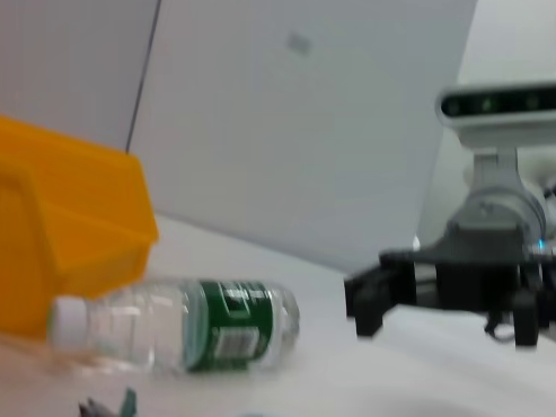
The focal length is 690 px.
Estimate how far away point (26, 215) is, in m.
0.456
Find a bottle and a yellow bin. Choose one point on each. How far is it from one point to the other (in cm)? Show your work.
Bottle: pixel (173, 326), depth ≈ 47.4 cm
Yellow bin: pixel (62, 200), depth ≈ 59.2 cm
Gap in the image plane ≈ 14.4 cm
Depth gap = 59.2 - 47.4 = 11.8 cm
Distance = sqrt(gap in the image plane^2 + depth gap^2) = sqrt(14.4^2 + 11.8^2) = 18.6 cm
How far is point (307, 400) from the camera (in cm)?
48.4
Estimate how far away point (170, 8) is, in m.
0.904
